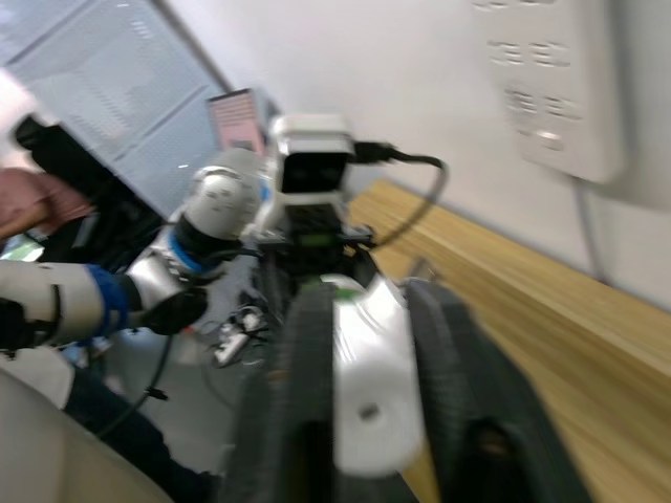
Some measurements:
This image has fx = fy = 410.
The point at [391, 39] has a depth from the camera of 17.4 inches.
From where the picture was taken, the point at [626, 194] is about 12.6 inches away.
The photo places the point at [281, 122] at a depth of 9.6 inches.
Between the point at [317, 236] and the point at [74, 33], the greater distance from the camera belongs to the point at [74, 33].
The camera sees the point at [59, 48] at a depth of 47.0 inches.
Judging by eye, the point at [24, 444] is 9.3 inches from the camera.
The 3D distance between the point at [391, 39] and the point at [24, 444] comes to 18.5 inches.
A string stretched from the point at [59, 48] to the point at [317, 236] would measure 54.0 inches.
